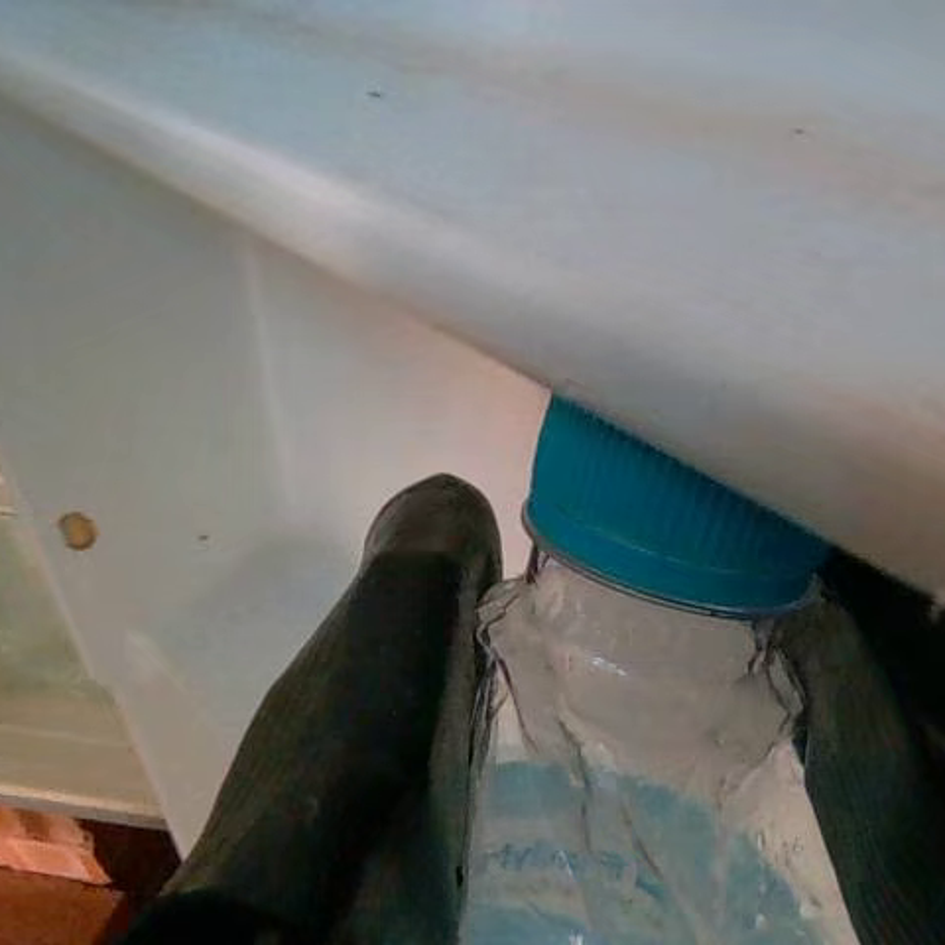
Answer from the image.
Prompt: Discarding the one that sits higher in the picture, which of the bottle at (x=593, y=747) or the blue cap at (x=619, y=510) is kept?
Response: the bottle

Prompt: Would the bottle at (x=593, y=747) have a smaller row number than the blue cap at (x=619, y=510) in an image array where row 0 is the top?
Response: no

